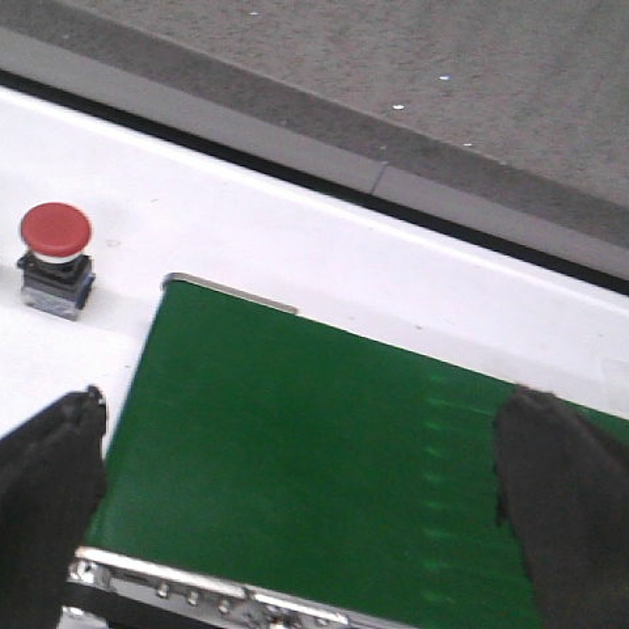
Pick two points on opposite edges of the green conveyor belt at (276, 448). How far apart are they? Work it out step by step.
Physical size ≈ 20.4 cm
Edge pixels: (125, 410), (494, 504)
Size in pixels = √((494 - 125)² + (504 - 410)²) = 381 px
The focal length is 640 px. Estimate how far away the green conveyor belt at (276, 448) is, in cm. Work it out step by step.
Distance = focal length × physical size / size in pixels = 640 × 20.4 / 381 = 34.3 cm
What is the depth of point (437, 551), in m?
0.329
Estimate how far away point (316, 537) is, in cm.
31.6
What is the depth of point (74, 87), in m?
0.515
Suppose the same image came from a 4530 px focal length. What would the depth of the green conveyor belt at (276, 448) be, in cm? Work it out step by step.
Distance = focal length × physical size / size in pixels = 4530 × 20.4 / 381 = 242.6 cm
